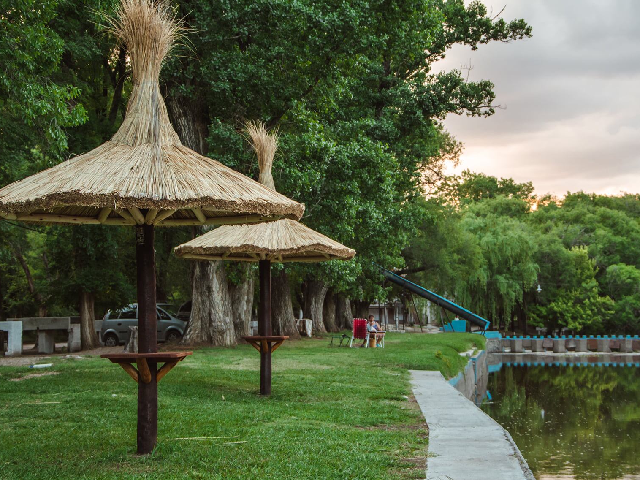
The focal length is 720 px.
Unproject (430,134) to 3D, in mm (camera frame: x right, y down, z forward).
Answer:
(4005, -3812, 26126)

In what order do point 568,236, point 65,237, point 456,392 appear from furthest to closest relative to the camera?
point 568,236 → point 65,237 → point 456,392

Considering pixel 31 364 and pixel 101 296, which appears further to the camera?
pixel 101 296

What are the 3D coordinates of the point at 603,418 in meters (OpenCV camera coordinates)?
(6.91, 4.36, 17.51)

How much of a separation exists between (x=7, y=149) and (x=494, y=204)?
51624 mm

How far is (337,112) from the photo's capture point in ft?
74.0

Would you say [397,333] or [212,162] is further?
[397,333]

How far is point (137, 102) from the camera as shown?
685 cm

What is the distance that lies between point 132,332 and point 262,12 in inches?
343

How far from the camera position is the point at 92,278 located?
21728 millimetres

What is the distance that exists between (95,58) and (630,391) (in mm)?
19614

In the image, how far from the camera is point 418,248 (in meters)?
36.8

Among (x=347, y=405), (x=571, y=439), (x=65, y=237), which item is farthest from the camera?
(x=65, y=237)

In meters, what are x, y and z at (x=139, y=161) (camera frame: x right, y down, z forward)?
(-1.59, -0.69, 6.39)

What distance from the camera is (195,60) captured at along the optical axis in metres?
19.1

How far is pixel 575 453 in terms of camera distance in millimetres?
12833

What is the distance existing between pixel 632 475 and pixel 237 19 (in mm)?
12579

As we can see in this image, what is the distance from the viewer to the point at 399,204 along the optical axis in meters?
27.3

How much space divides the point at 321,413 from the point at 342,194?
397 inches

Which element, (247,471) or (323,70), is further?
(323,70)

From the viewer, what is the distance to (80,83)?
61.2 feet

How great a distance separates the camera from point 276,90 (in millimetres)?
17942

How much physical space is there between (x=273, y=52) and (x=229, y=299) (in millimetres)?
8165
